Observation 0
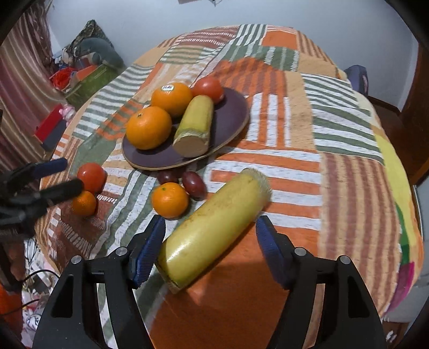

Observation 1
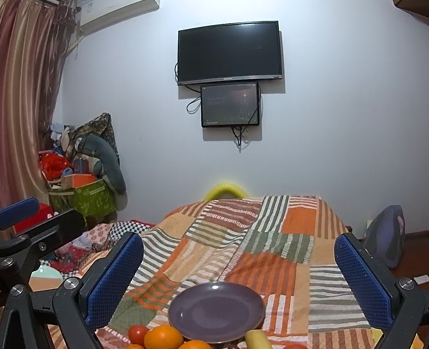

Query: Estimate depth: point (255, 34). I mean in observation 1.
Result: 130.3 cm
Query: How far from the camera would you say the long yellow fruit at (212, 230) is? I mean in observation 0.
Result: 10.6 cm
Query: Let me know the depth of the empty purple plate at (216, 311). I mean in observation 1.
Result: 40.2 cm
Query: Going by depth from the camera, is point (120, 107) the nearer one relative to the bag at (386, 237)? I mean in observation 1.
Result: no
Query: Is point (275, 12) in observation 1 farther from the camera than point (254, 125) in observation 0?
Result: yes
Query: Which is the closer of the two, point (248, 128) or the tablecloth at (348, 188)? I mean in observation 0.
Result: the tablecloth at (348, 188)
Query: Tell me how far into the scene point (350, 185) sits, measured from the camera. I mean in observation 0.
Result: 12.7 cm
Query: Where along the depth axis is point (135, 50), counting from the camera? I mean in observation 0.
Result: 105.8 cm
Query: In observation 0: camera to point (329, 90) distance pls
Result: 21.8 cm
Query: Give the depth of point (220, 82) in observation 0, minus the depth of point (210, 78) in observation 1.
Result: -115.0 cm
